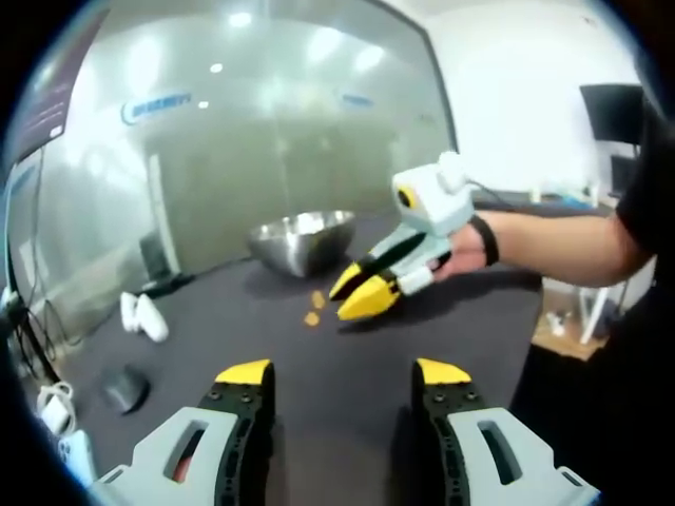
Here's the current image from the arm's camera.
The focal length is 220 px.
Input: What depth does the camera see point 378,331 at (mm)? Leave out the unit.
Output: 216
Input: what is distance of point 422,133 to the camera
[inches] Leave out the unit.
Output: 42.3
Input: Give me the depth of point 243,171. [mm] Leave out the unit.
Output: 613
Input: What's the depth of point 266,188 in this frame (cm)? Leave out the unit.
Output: 67.4
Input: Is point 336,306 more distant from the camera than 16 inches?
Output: no
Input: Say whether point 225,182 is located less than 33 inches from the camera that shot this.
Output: yes
